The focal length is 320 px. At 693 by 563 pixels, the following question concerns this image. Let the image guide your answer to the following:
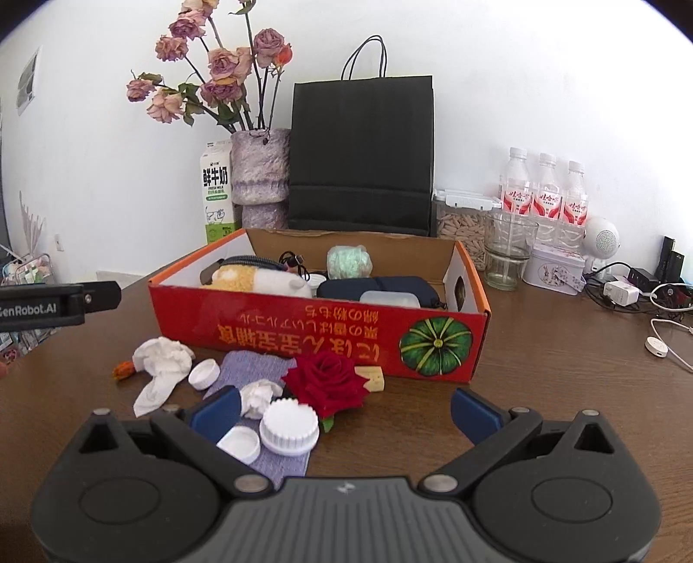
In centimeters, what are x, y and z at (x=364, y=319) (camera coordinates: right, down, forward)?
(1.3, 0.5, 25.4)

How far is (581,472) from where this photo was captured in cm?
4.9

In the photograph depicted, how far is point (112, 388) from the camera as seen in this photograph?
24.7cm

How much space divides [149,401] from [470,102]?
0.673 m

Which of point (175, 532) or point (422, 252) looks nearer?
point (175, 532)

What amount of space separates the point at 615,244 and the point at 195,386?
2.277 ft

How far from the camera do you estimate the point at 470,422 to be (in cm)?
10.7

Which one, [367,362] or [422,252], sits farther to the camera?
[422,252]

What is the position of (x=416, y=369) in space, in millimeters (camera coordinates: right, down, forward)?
(59, 48, 269)

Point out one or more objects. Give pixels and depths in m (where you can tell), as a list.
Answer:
- plush toy (255, 279): 0.351 m
- clear plastic case (388, 298)
- smaller wad (259, 395): 0.211 m
- orange scrap (122, 371): 0.256 m
- yellowish block (371, 378): 0.259 m

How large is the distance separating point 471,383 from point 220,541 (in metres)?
0.268

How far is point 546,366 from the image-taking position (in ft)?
0.937

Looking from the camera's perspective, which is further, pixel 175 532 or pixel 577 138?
pixel 577 138

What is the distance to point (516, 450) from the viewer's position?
67 mm

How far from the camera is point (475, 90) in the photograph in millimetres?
470

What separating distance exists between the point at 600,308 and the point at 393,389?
0.409 m

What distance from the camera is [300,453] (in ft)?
0.648

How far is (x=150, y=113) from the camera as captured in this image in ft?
1.386
